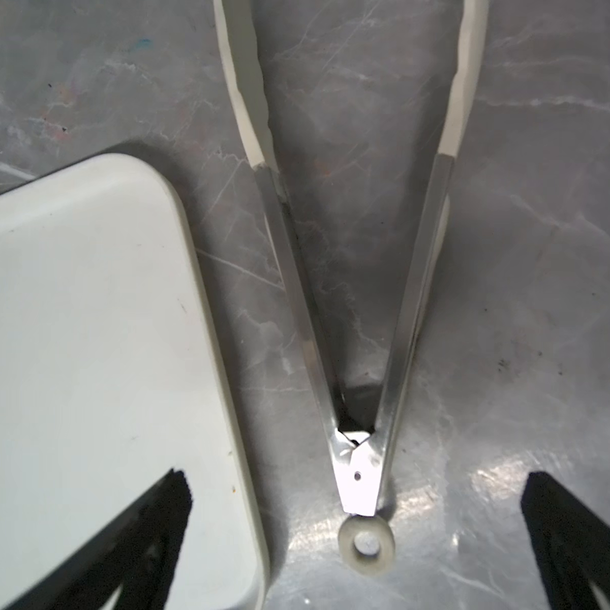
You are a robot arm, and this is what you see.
(1) Compute the lateral displacement of the white tray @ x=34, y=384 from the center of the fingertips. Answer in millimeters. Format: JSON Count right as positive.
Solution: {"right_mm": -165}
(2) How far forward must the end effector still travel before its fingertips come level with the white tray (millimeters)? Format: JSON
Solution: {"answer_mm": 80}
